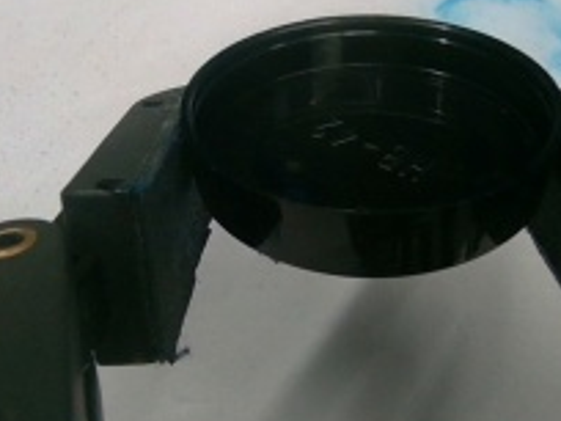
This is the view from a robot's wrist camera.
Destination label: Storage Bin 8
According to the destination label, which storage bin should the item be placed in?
Storage Bin 8.
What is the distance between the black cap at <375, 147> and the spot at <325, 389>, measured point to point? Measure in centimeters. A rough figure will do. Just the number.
6
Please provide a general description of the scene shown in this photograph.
A round, shallow black object resembling a cap or lid is positioned between dark gripper parts, with its open side facing upward. Raised markings are visible on its inner surface. The background is a pale surface with a shadow on it and a patch of light blue near the upper right corner.
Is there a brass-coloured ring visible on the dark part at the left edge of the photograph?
Yes, a brass-coloured ring is visible on that part.
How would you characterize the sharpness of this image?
The image is somewhat soft and grainy, with limited fine detail.
